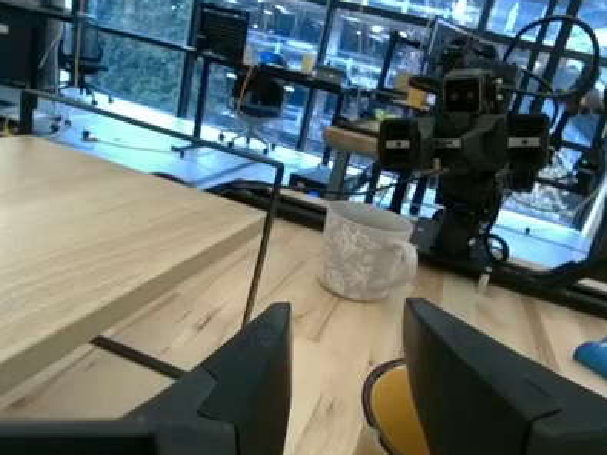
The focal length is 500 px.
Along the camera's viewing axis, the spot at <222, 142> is 4.42 m out.
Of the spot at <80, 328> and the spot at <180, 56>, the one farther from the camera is the spot at <180, 56>.
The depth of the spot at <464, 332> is 0.09 m.
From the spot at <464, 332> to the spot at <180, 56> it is 4.84 m.
